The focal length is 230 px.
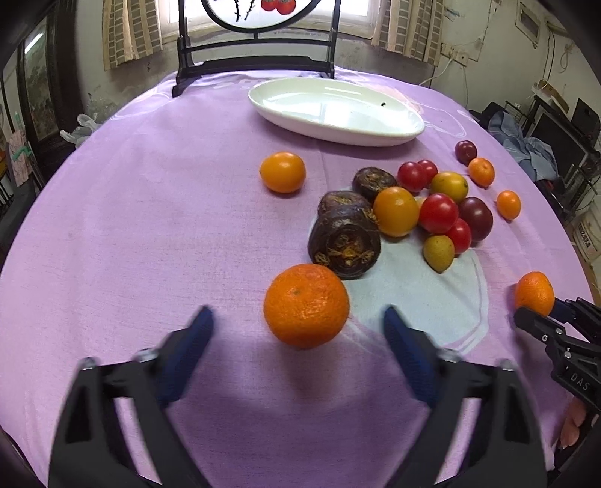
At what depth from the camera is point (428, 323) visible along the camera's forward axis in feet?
0.425

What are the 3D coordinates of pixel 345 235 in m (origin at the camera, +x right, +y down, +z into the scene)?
(0.027, -0.006, 0.128)

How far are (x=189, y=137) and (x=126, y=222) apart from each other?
14.3cm

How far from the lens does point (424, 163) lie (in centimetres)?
20.7

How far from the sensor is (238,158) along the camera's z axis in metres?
0.218

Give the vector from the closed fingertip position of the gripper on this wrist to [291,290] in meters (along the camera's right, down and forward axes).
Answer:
(-0.003, -0.014, -0.023)

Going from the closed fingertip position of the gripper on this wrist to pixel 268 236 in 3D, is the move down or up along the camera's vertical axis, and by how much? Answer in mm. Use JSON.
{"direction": "up", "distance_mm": 42}

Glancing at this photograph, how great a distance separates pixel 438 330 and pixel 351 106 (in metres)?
0.352

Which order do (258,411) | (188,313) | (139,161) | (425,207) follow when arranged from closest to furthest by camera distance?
(258,411) → (188,313) → (425,207) → (139,161)

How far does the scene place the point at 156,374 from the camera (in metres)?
0.063

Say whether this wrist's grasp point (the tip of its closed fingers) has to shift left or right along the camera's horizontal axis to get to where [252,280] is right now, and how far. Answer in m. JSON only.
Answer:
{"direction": "left", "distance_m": 0.028}

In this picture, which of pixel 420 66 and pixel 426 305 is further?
pixel 420 66

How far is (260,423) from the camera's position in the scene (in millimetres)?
92

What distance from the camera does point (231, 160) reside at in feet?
0.706

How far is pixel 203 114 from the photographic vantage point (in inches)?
11.19

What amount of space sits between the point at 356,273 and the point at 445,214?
7.9 cm

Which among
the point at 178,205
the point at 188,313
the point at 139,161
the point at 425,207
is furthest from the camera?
the point at 139,161

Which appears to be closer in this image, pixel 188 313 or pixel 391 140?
pixel 188 313

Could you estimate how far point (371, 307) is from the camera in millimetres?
136

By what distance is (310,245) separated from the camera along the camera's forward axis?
5.44 inches

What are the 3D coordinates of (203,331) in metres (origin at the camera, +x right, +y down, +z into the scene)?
(-0.044, 0.039, 0.096)

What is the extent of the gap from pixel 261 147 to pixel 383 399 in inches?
9.77

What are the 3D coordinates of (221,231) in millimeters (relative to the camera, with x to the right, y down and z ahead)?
(-56, -12, 163)

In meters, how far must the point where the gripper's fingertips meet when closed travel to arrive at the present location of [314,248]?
0.036

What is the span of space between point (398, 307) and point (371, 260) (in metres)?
0.037

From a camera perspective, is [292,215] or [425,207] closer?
[425,207]

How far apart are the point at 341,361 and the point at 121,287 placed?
15.4 cm
